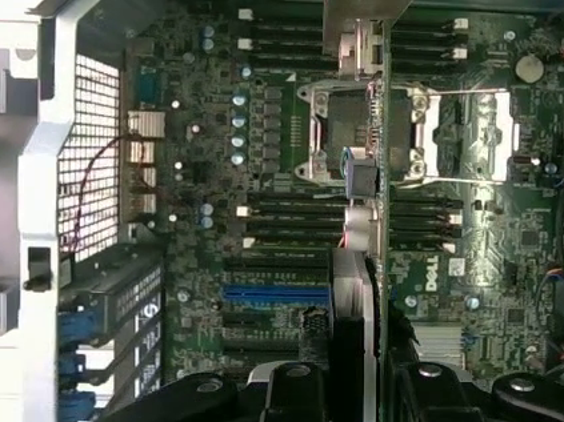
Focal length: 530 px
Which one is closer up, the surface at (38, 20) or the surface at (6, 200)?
the surface at (38, 20)

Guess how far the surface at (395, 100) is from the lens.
roughly 36.3 cm

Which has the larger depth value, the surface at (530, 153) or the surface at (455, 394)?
the surface at (530, 153)

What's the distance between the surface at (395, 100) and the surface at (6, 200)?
roughly 29.6 cm

